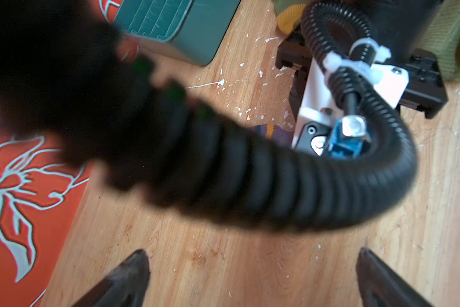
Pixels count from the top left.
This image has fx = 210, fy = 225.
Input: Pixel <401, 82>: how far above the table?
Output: 9.9 centimeters
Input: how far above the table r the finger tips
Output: 14.0 centimeters
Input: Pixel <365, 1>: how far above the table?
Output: 12.6 centimeters
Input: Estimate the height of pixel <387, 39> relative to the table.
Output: 10.9 centimeters
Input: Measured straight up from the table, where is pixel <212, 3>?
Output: 5.1 centimeters
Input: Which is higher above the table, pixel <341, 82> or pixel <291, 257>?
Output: Pixel <341, 82>
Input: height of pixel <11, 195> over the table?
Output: 11.7 centimeters
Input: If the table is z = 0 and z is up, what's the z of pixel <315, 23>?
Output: 14.6 centimeters
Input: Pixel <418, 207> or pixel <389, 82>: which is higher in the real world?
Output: Pixel <389, 82>
